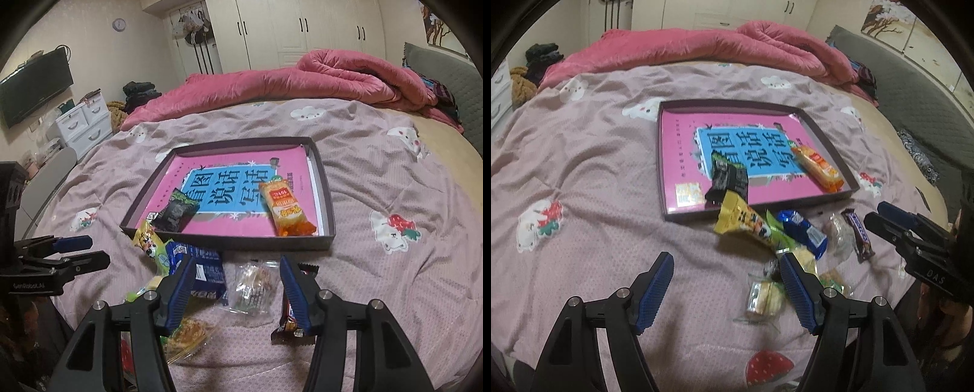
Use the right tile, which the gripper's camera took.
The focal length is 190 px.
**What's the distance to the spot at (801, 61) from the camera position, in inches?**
Close to 24.7 inches.

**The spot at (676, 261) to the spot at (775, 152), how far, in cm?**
roughly 23.0 centimeters

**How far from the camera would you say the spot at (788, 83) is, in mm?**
Approximately 460 millimeters.

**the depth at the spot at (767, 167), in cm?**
Close to 27.1 centimeters.

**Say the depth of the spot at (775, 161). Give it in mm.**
About 283 millimeters from the camera.

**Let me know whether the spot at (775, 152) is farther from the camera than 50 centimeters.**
no

